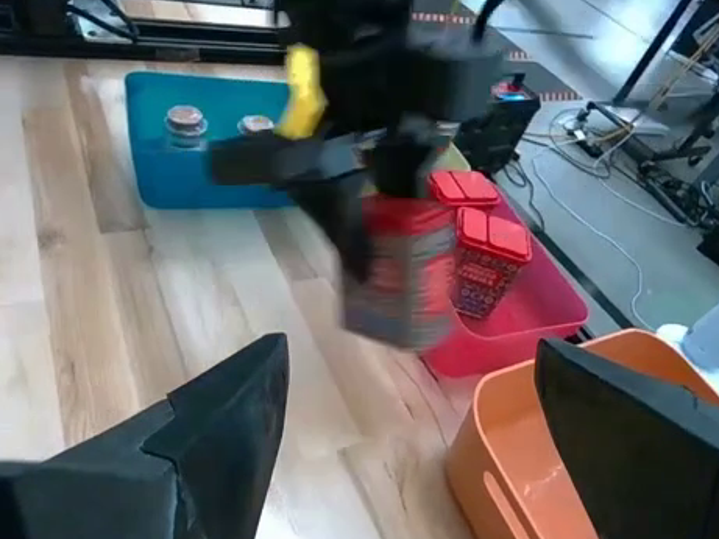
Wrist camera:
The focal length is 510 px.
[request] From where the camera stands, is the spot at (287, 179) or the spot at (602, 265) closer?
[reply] the spot at (287, 179)
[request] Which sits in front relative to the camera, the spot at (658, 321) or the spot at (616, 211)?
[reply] the spot at (658, 321)
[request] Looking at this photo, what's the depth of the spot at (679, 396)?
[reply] 0.08 m
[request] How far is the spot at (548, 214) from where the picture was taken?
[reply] 2.36 m
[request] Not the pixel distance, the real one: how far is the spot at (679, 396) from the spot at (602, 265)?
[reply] 2.33 m
